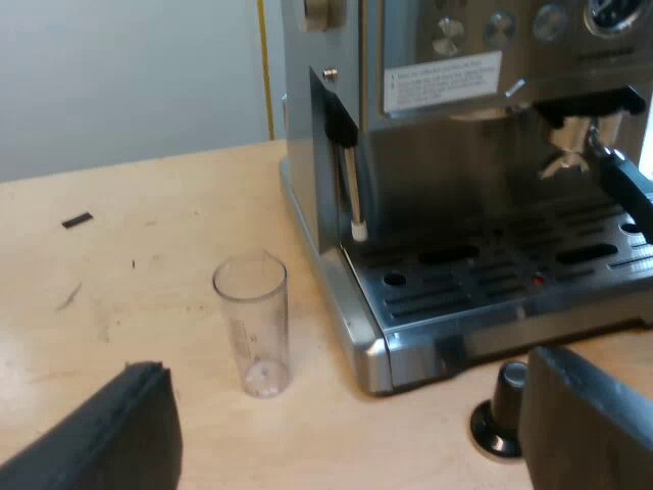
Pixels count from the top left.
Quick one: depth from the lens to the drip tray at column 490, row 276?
Roughly 50.4 centimetres.

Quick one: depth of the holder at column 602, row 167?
Roughly 44.4 centimetres.

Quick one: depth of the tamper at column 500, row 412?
Roughly 42.5 centimetres.

